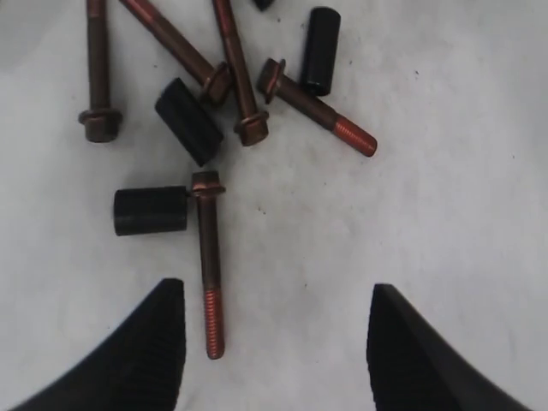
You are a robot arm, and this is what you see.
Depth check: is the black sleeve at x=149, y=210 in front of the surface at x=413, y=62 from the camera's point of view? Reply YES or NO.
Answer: YES
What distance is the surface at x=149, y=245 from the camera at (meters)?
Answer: 0.202 meters
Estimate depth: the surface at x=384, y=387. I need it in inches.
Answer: 4.1 inches
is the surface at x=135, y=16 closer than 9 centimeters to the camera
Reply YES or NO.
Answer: NO
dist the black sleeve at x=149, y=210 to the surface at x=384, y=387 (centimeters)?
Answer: 12.1 centimeters
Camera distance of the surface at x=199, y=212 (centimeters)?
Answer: 19.9 centimeters
